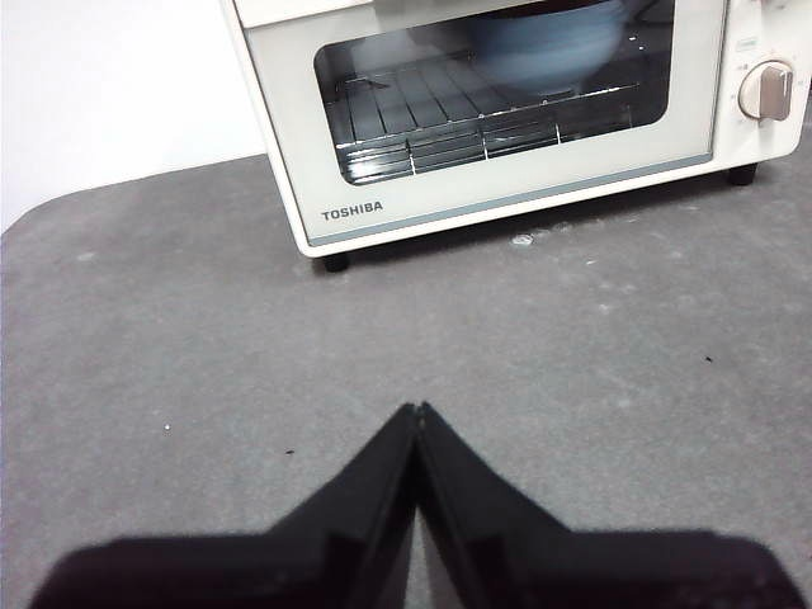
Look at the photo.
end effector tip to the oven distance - 294 mm
